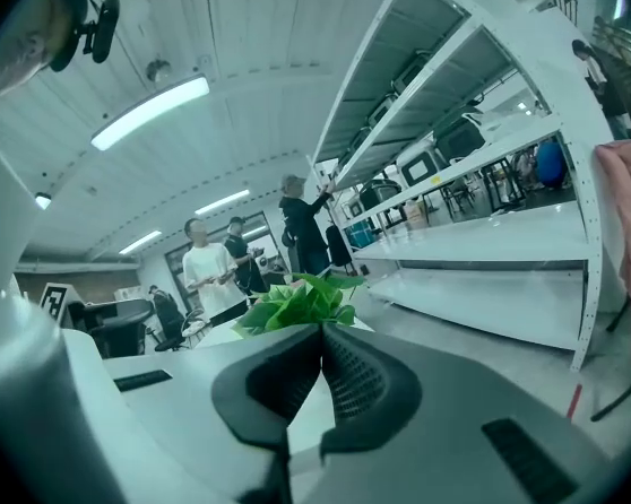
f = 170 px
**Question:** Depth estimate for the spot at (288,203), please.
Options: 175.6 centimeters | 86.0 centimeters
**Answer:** 175.6 centimeters

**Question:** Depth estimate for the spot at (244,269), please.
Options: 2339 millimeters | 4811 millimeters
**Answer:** 2339 millimeters

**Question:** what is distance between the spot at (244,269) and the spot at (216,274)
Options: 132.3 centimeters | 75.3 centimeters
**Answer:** 75.3 centimeters

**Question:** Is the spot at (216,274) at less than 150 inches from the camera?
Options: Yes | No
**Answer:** Yes

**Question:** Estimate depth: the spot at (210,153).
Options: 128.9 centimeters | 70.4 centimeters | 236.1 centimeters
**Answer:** 236.1 centimeters

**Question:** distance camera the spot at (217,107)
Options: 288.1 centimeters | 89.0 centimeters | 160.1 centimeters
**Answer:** 160.1 centimeters

